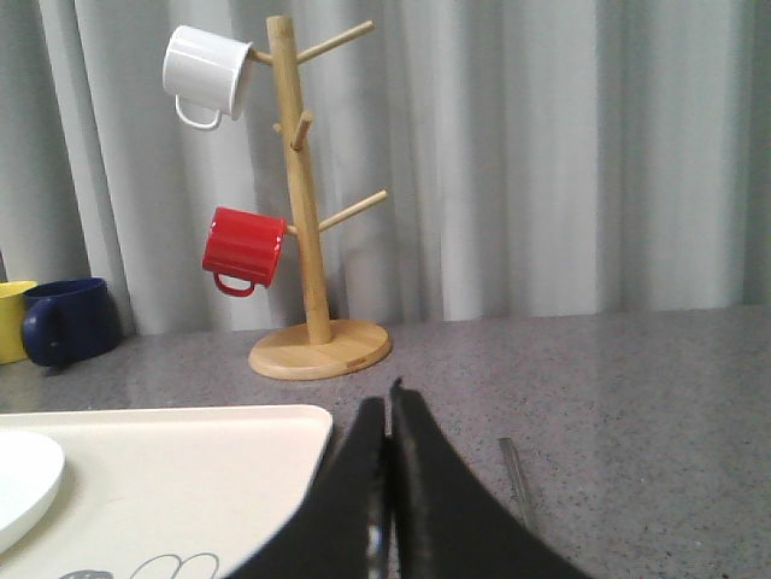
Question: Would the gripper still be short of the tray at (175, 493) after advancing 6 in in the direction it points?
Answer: yes

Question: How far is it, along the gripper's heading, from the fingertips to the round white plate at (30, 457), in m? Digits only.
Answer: 0.269

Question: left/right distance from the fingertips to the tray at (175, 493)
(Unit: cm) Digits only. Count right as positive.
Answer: -14.3

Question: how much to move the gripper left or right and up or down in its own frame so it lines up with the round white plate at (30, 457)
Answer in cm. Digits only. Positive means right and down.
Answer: [-26.6, 21.2]

